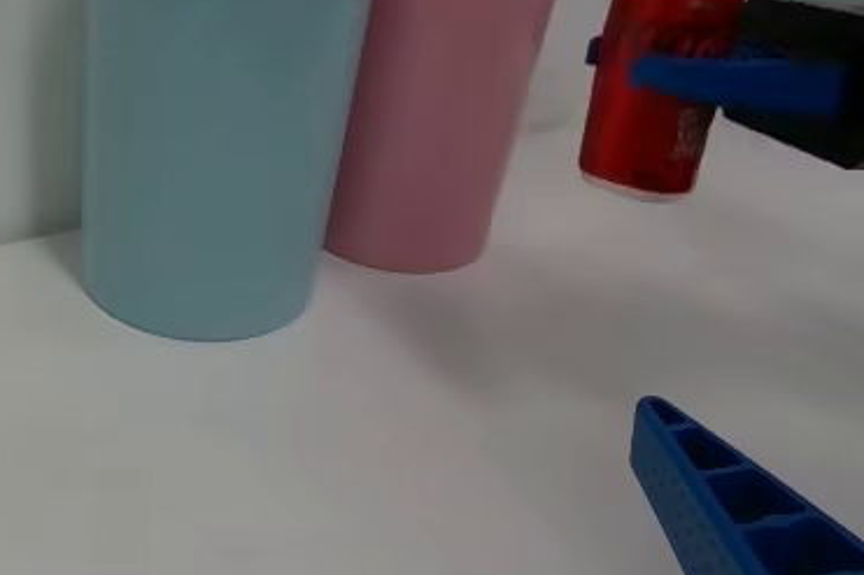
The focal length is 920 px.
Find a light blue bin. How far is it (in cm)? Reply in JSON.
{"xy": [217, 94], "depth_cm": 44.9}
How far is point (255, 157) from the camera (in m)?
0.468
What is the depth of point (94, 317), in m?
0.516
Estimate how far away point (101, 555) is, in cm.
36.0
